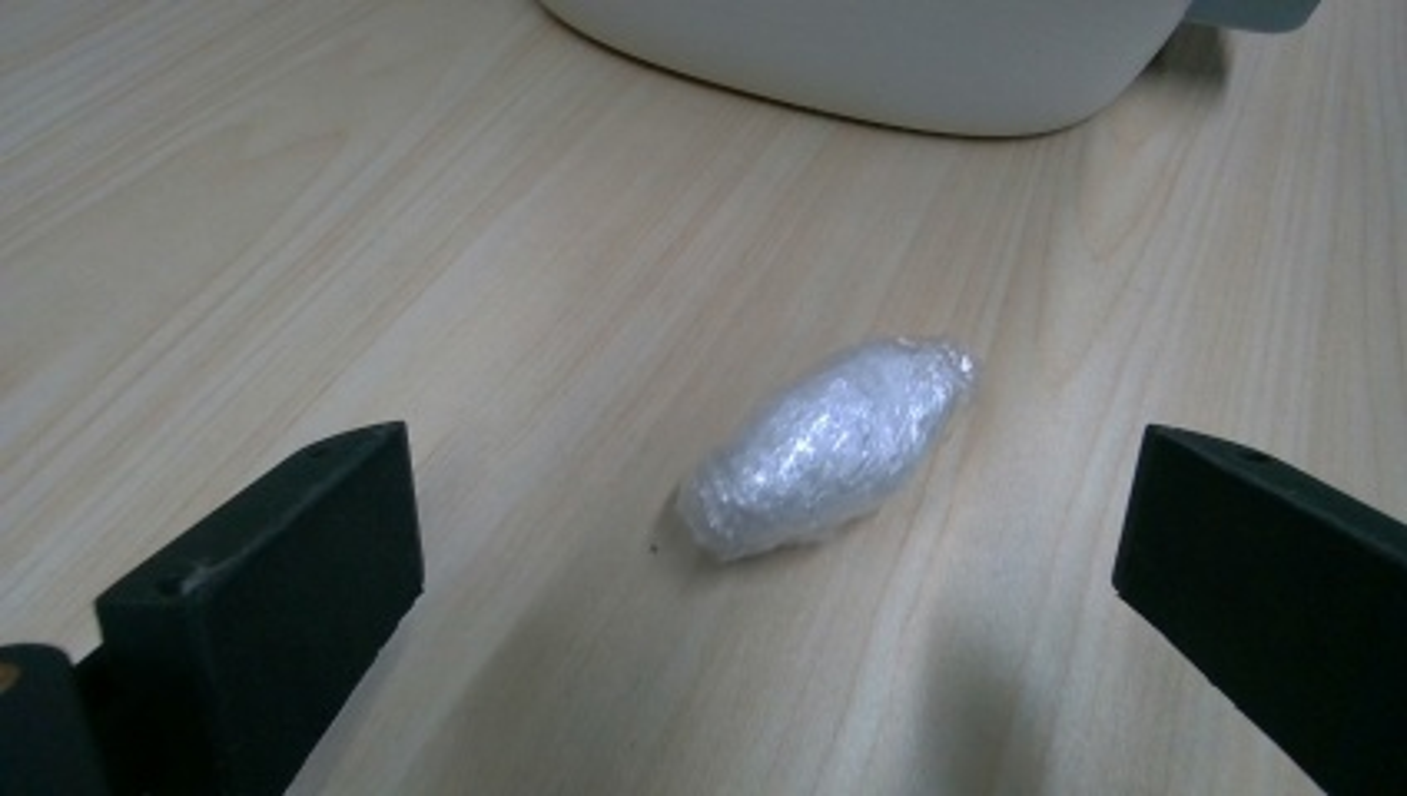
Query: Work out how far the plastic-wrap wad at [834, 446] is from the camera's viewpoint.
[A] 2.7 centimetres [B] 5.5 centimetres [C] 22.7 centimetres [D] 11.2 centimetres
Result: [D] 11.2 centimetres
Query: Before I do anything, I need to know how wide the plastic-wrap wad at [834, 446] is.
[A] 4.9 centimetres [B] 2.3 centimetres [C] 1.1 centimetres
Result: [B] 2.3 centimetres
